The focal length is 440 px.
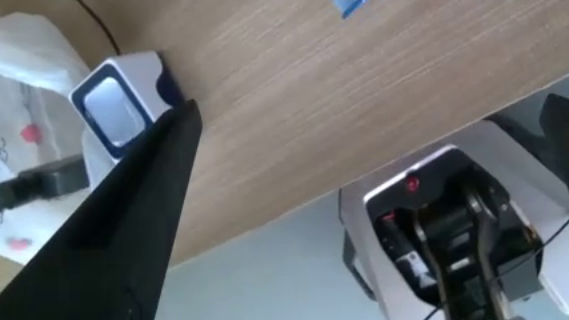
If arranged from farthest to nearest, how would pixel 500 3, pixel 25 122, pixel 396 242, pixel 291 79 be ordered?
pixel 396 242
pixel 25 122
pixel 291 79
pixel 500 3

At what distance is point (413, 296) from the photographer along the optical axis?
103.9cm

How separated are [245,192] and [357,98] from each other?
0.181 metres

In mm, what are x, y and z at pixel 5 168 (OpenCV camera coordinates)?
(-357, 10, 608)

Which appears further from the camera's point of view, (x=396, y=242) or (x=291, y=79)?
(x=396, y=242)

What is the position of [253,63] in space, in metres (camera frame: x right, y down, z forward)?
(-0.031, -0.104, 0.469)

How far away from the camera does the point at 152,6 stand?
508 mm

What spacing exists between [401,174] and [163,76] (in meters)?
0.654

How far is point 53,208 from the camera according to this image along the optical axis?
62.2 cm

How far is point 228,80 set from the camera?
0.489 metres

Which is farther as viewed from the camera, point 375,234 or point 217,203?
point 375,234

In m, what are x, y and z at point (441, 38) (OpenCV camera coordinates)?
(0.142, -0.110, 0.374)

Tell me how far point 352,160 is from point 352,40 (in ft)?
0.400

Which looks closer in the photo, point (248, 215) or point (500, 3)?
point (500, 3)

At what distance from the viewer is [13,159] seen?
63.0 centimetres

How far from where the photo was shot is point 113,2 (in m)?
0.533

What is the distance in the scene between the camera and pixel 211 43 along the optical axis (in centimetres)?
48.6

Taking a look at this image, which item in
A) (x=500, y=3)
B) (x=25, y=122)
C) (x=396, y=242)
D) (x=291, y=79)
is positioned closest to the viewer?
(x=500, y=3)

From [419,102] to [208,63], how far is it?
0.782 feet

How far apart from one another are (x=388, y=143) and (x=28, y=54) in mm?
436

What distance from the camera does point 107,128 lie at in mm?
497

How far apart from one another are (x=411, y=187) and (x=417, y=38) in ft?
2.165

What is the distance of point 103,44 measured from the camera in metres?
0.558
